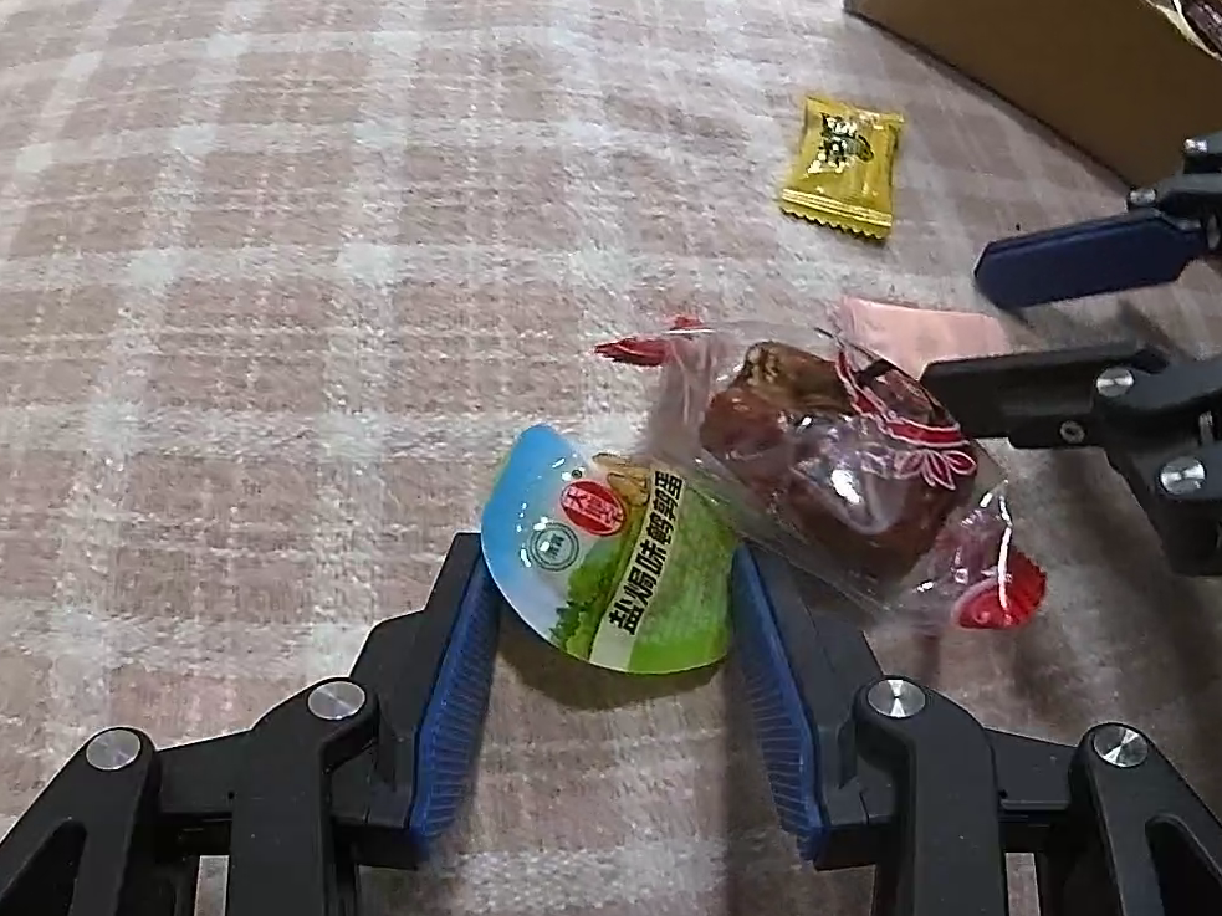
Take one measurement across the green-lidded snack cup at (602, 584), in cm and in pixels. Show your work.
True size ≈ 3.3 cm
Edge pixels: (577, 659), (644, 460)
Apparent size = sqrt((644 - 577)^2 + (659 - 460)^2) = 210 px
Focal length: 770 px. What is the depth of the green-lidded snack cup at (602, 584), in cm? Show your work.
Distance from the camera = focal length * true size / apparent size = 770 * 3.3 / 210 = 12.1 cm
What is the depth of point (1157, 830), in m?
0.052
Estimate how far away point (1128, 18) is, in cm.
17.8
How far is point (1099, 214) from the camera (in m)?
0.211
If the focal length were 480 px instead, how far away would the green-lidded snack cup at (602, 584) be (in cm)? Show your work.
Distance from the camera = focal length * true size / apparent size = 480 * 3.3 / 210 = 7.5 cm
